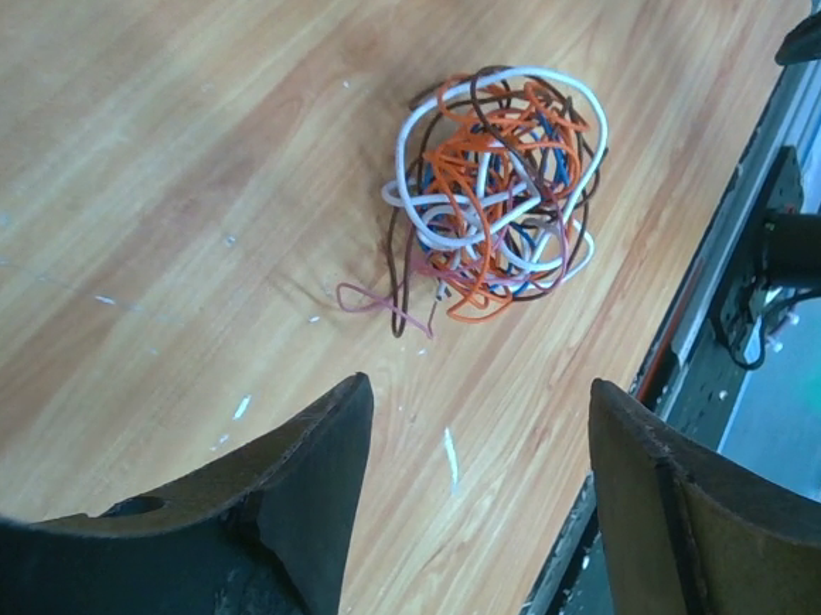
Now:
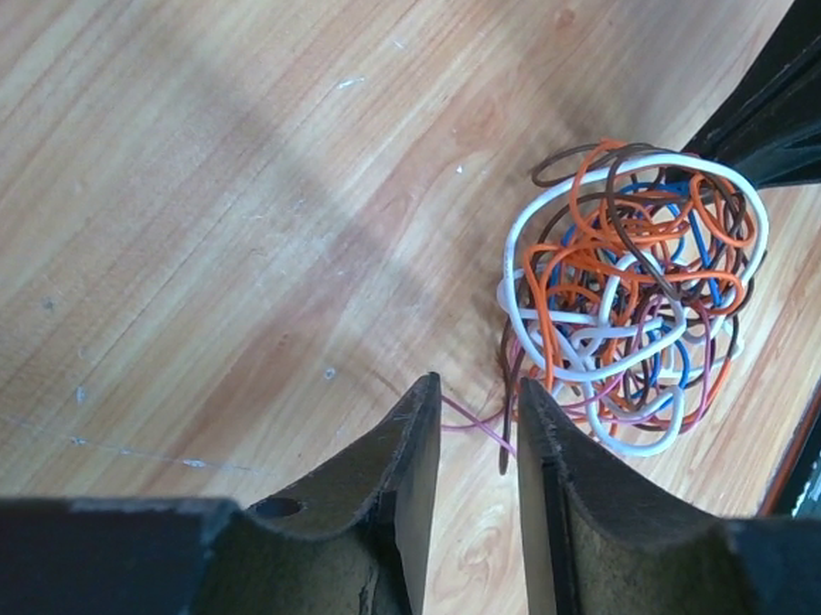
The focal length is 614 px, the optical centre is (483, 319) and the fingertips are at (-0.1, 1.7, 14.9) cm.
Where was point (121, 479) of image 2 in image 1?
[38, 303]
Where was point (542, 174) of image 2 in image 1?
[415, 103]
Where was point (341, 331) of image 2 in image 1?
[241, 205]
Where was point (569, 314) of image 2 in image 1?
[450, 194]
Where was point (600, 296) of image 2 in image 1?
[476, 169]
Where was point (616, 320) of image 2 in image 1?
[490, 187]
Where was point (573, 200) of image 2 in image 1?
[444, 108]
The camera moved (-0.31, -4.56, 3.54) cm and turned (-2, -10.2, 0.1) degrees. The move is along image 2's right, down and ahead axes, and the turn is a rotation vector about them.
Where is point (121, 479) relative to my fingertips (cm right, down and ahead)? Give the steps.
In image 1: (38, 303)
Lens distortion: small
Corrected for the turn = (38, 303) rotated by (2, 10.2, -0.1) degrees = (187, 285)
Disparity in y = 285 - 479 = -194 px
Pixels from centre = 285 - 319 = -34 px
Depth = (focal length * move down - pixels from centre * move ahead) / disparity = (614 * (-4.56) - (-34) * 3.54) / (-194) = (-2799.84 - (-120.36)) / (-194) = -2679.48 / (-194) = 13.8 cm
Right of the camera ~ -8.3 cm
Down from the camera ~ 3.6 cm
Offset = (right, down, depth) - fingertips = (-8.3, 3.6, 13.8) - (-0.1, 1.7, 14.9) = (-8.2, 1.9, -1.1) cm
Between the fingers? no
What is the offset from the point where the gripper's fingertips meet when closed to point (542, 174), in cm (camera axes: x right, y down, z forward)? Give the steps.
In image 1: (415, 103)
Lens distortion: small
Corrected for the turn = (415, 103) rotated by (2, 10.2, -0.1) degrees = (524, 79)
Disparity in y = 79 - 174 = -95 px
Pixels from centre = 79 - 319 = -240 px
Depth = (focal length * move down - pixels from centre * move ahead) / disparity = (614 * (-4.56) - (-240) * 3.54) / (-95) = (-2799.84 - (-849.6)) / (-95) = -1950.24 / (-95) = 20.5 cm
Right of the camera = (x - centre x) * depth / focal length = (542 - 483) * 20.5 / 614 = 2.0 cm
Down from the camera = (y - centre y) * depth / focal length = (174 - 319) * 20.5 / 614 = -4.8 cm
Offset = (right, down, depth) - fingertips = (2.0, -4.8, 20.5) - (-0.1, 1.7, 14.9) = (2.1, -6.5, 5.6) cm
Between the fingers? no
